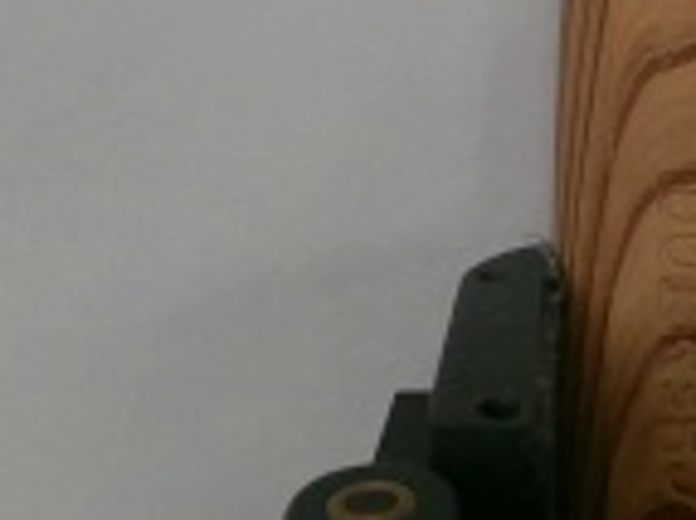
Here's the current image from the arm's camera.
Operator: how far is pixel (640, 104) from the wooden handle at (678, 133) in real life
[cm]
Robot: 0.4cm
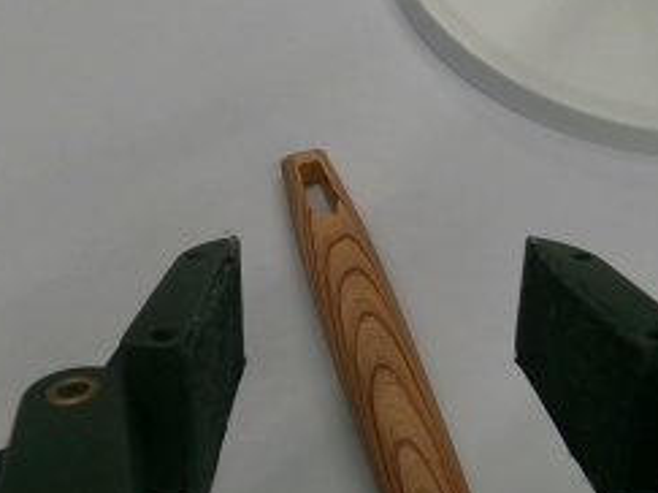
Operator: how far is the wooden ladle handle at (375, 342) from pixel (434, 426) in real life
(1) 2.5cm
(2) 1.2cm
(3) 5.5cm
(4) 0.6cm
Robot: 1
